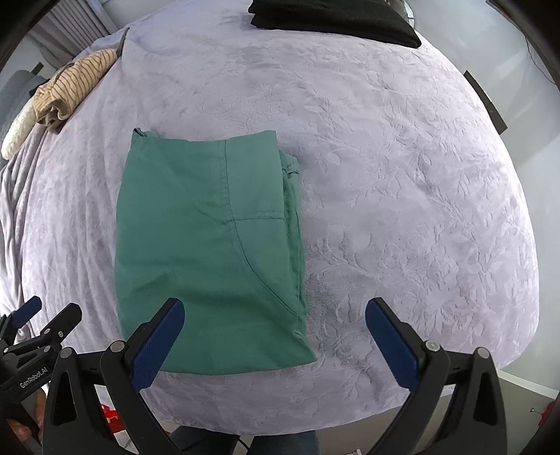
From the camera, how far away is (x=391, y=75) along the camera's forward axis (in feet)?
0.855

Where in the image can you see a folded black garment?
[333,17]

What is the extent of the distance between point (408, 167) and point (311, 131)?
140mm

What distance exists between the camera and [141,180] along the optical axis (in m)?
0.225

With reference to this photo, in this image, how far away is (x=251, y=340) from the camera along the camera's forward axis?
0.203m

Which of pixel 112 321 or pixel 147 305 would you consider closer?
pixel 147 305

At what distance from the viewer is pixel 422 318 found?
0.639 feet

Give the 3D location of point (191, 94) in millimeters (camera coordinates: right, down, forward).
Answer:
(-146, -251, 291)

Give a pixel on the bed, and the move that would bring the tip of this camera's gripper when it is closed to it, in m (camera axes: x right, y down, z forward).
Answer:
[402,174], offset (0.165, -0.118, 0.103)

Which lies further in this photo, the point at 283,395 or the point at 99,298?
the point at 99,298

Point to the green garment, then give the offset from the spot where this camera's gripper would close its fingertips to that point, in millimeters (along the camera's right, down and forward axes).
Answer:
(207, 245), offset (-72, -29, 87)

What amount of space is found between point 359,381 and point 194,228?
258mm

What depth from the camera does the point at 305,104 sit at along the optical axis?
266 mm

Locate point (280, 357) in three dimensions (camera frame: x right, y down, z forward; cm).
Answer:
(0.6, 12.7, 20.0)

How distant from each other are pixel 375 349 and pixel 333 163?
9.05 inches

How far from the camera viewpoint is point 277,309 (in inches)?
8.00

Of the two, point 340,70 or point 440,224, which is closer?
point 440,224

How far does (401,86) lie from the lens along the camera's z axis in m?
0.252

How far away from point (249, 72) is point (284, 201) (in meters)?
0.252

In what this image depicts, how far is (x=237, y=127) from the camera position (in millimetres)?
272
